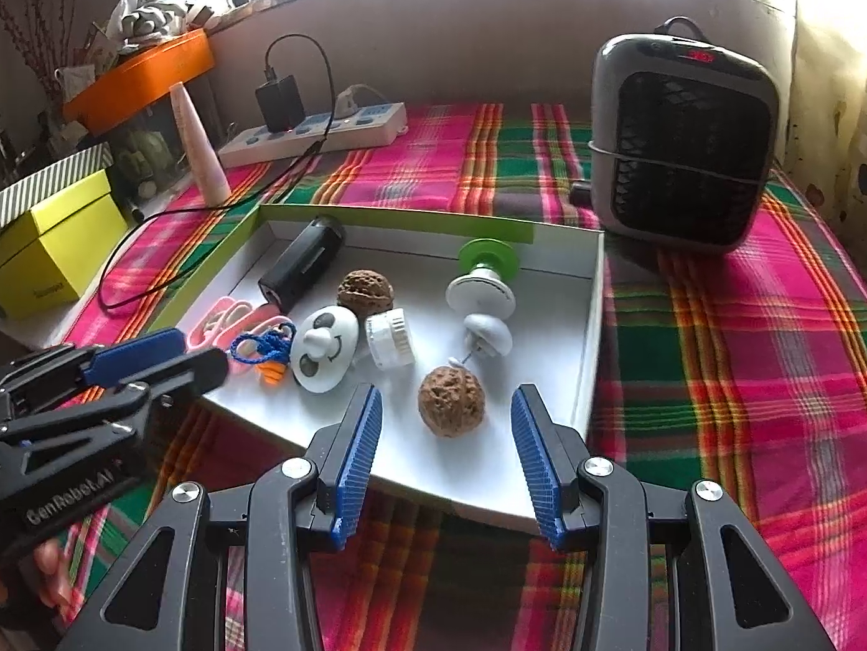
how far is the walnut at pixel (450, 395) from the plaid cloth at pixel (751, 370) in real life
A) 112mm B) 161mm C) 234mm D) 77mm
B
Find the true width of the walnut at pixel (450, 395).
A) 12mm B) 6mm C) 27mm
C
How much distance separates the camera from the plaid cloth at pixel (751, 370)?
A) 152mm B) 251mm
A
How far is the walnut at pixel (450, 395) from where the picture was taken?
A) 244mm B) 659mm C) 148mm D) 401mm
C
